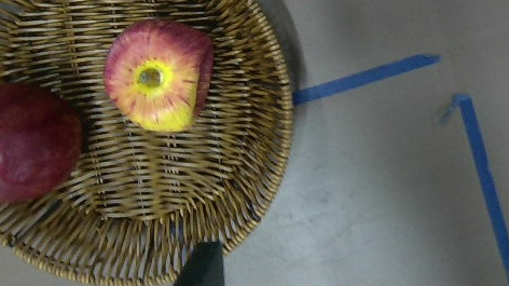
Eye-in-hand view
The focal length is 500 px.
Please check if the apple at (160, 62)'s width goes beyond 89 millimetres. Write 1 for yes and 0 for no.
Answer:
0
